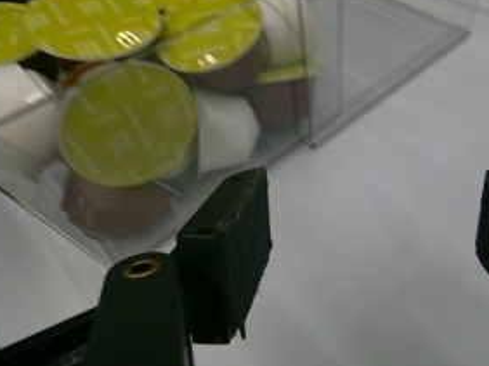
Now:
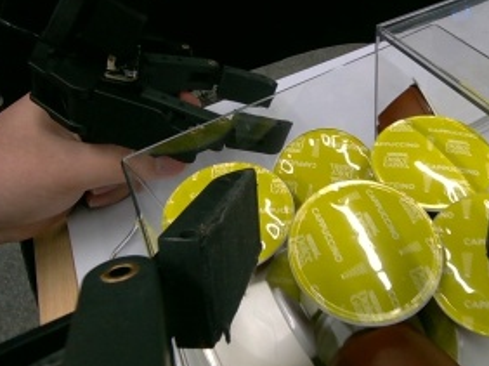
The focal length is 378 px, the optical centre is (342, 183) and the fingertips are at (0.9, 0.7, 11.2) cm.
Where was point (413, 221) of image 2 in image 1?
[138, 6]
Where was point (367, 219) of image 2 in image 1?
[95, 3]
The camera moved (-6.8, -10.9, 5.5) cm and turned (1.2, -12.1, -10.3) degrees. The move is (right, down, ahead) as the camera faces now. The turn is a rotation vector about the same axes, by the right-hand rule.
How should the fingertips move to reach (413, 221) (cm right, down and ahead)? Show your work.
Match in image 1: (138, 6)
Lens distortion: small
With the camera's turn undone = (138, 6) rotated by (-1.2, 12.1, 10.3) degrees = (263, 4)
Disparity in y = 4 − 221 = -217 px
Pixels from centre = 4 − 183 = -179 px
Depth = (focal length × move down − pixels from centre × move ahead) ÷ disparity = (378 × (-10.9) − (-179) × 5.5) ÷ (-217) = (-4120.2 − (-984.5)) ÷ (-217) = -3135.7 ÷ (-217) = 14.5 cm
Right of the camera = (x − centre x) × depth ÷ focal length = (413 − 342) × 14.5 ÷ 378 = 2.7 cm
Down from the camera = (y − centre y) × depth ÷ focal length = (221 − 183) × 14.5 ÷ 378 = 1.5 cm
Offset = (right, down, depth) − fingertips = (2.7, 1.5, 14.5) − (0.9, 0.7, 11.2) = (1.8, 0.8, 3.3) cm
Between the fingers? no
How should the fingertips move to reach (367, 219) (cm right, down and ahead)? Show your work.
Match in image 1: (95, 3)
Lens distortion: small
With the camera's turn undone = (95, 3) rotated by (-1.2, 12.1, 10.3) degrees = (228, -1)
Disparity in y = -1 − 219 = -220 px
Pixels from centre = -1 − 183 = -184 px
Depth = (focal length × move down − pixels from centre × move ahead) ÷ disparity = (378 × (-10.9) − (-184) × 5.5) ÷ (-220) = (-4120.2 − (-1012)) ÷ (-220) = -3108.2 ÷ (-220) = 14.1 cm
Right of the camera = (x − centre x) × depth ÷ focal length = (367 − 342) × 14.1 ÷ 378 = 0.9 cm
Down from the camera = (y − centre y) × depth ÷ focal length = (219 − 183) × 14.1 ÷ 378 = 1.3 cm
Offset = (right, down, depth) − fingertips = (0.9, 1.3, 14.1) − (0.9, 0.7, 11.2) = (0.0, 0.6, 2.9) cm
Between the fingers? no
